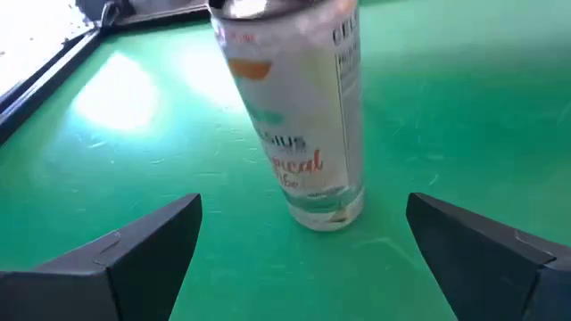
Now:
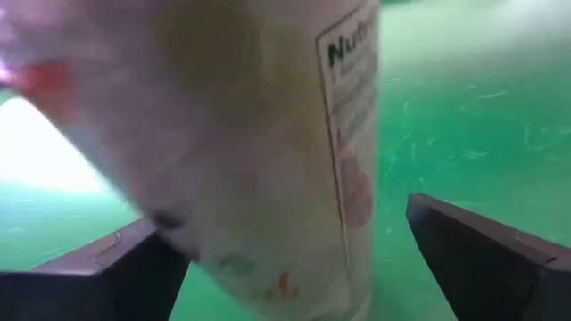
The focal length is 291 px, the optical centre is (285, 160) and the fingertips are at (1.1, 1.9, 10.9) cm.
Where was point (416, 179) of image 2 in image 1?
[415, 137]
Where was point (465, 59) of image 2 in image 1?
[479, 53]
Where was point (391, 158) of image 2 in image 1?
[400, 123]
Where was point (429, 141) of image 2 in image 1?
[431, 115]
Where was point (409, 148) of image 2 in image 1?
[415, 118]
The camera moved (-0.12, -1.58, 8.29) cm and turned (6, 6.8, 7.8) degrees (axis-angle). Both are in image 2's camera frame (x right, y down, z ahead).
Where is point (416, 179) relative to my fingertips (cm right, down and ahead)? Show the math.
Same point in image 1: (415, 137)
Lens distortion: small
Corrected for the turn = (415, 137) rotated by (-6, -6.8, -7.8) degrees = (373, 153)
Parallax in x = 373 - 416 = -43 px
Pixels from centre = 373 - 285 = 88 px
Depth = (focal length × move right - pixels from centre × move ahead) / parallax = (291 × (-0.12) - 88 × 8.29) / (-43) = (-34.92 - 729.52) / (-43) = -764.44 / (-43) = 17.8 cm
Right of the camera = (x - centre x) × depth / focal length = (416 - 285) × 17.8 / 291 = 8.0 cm
Down from the camera = (y - centre y) × depth / focal length = (179 - 160) × 17.8 / 291 = 1.2 cm
From the fingertips = (right, down, depth) - fingertips = (8.0, 1.2, 17.8) - (1.1, 1.9, 10.9) = (6.9, -0.7, 6.9) cm
Between the fingers? no
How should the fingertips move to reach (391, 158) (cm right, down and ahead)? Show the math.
Same point in image 1: (400, 123)
Lens distortion: small
Corrected for the turn = (400, 123) rotated by (-6, -6.8, -7.8) degrees = (357, 142)
Parallax in x = 357 - 391 = -34 px
Pixels from centre = 357 - 285 = 72 px
Depth = (focal length × move right - pixels from centre × move ahead) / parallax = (291 × (-0.12) - 72 × 8.29) / (-34) = (-34.92 - 596.88) / (-34) = -631.8 / (-34) = 18.6 cm
Right of the camera = (x - centre x) × depth / focal length = (391 - 285) × 18.6 / 291 = 6.8 cm
Down from the camera = (y - centre y) × depth / focal length = (158 - 160) × 18.6 / 291 = -0.1 cm
From the fingertips = (right, down, depth) - fingertips = (6.8, -0.1, 18.6) - (1.1, 1.9, 10.9) = (5.7, -2.0, 7.7) cm
Between the fingers? no
